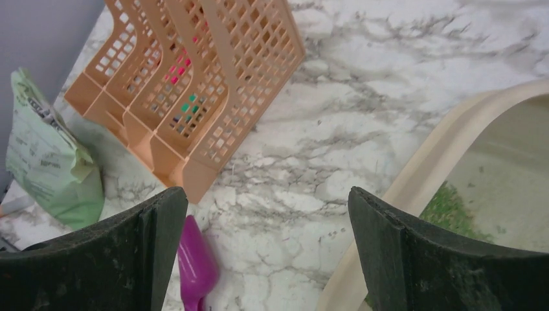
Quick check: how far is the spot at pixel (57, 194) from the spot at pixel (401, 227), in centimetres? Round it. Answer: around 56cm
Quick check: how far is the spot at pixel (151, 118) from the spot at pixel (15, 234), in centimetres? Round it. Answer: around 43cm
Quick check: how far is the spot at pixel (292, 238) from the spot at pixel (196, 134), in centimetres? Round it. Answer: around 25cm
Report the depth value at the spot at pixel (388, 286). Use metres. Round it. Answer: around 0.10m
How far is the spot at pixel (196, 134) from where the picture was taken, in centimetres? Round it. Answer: around 51cm
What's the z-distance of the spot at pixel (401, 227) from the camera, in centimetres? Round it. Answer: around 9cm
